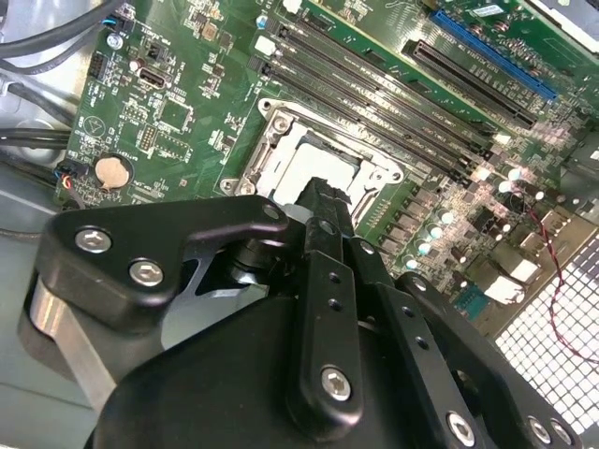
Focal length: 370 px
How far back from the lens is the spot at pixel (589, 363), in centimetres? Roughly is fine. 20
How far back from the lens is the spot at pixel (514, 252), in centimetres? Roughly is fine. 25
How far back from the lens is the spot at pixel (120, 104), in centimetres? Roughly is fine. 21
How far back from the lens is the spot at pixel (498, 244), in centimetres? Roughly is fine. 27
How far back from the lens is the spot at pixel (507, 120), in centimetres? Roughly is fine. 23
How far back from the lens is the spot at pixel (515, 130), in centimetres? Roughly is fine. 23
